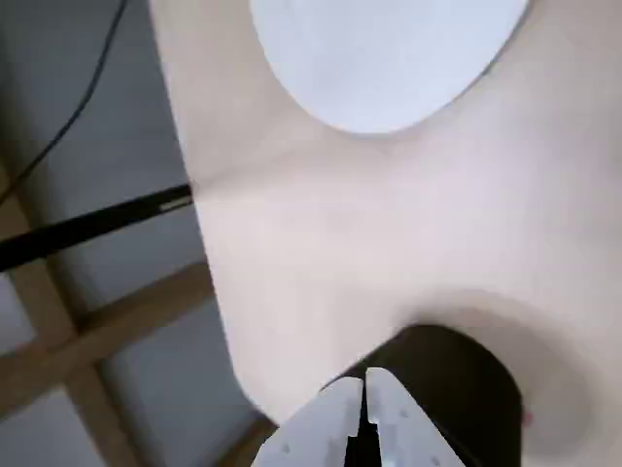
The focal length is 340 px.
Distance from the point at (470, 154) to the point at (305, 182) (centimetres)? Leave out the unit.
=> 12.3
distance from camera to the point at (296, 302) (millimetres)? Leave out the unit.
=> 342
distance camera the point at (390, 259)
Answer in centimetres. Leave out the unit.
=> 24.0
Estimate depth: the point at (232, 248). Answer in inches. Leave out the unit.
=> 15.4
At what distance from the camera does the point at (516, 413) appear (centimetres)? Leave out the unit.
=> 20.0
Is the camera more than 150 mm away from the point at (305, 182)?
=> Yes
